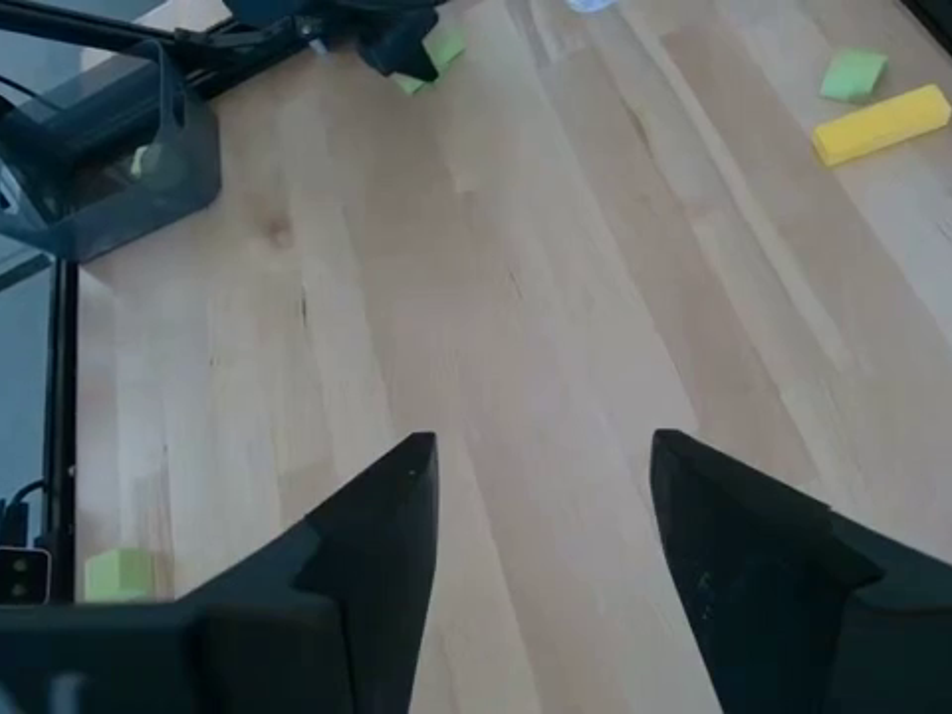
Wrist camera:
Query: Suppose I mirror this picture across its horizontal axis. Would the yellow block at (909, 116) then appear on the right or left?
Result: right
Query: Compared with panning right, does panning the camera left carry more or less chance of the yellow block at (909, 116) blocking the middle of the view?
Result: less
